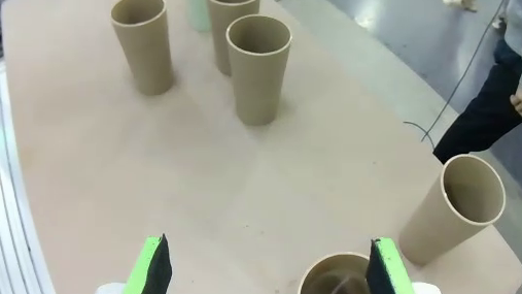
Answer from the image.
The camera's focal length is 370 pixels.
Q: If the tan-brown cup at (127, 13) were dragged vertically to the bottom of the photo, would the bottom-left quarter contain it?
A: yes
Q: Would nudging the tan-brown cup at (127, 13) rightward in the camera's view give it more room from the tan cup at (259, 39)?
A: no
